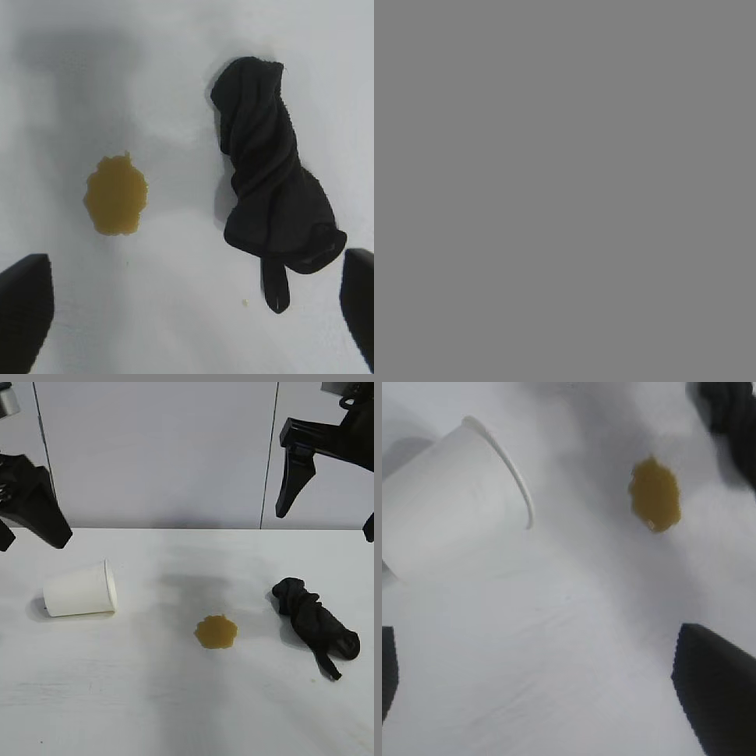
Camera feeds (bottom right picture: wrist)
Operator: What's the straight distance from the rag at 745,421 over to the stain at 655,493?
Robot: 8.4 cm
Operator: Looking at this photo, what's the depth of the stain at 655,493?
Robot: 28.9 cm
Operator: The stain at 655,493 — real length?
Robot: 5.5 cm
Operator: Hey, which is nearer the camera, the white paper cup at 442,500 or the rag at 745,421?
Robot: the white paper cup
